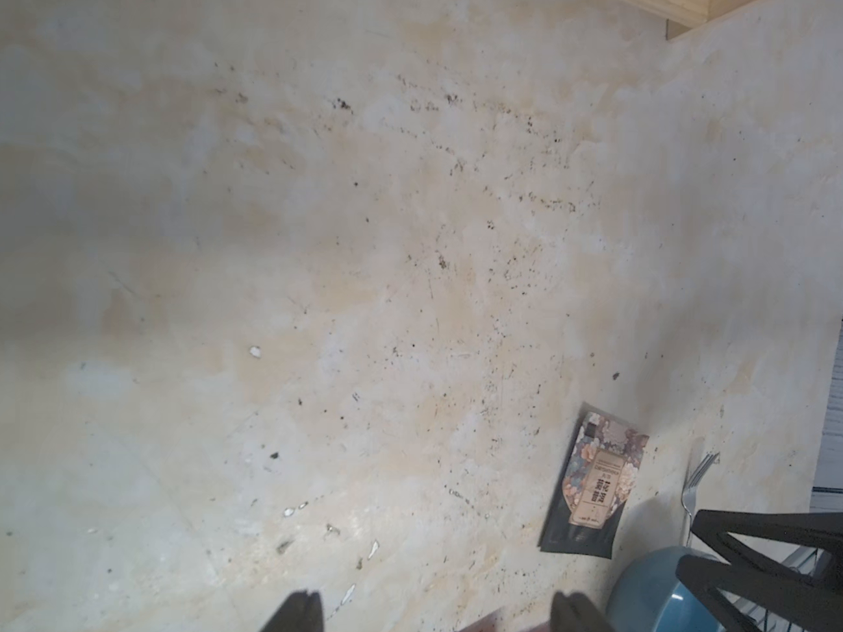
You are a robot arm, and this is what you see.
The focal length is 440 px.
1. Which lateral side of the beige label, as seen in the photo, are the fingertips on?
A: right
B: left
B
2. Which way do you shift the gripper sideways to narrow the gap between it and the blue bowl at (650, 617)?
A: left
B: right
B
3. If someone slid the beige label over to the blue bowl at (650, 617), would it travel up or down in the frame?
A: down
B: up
A
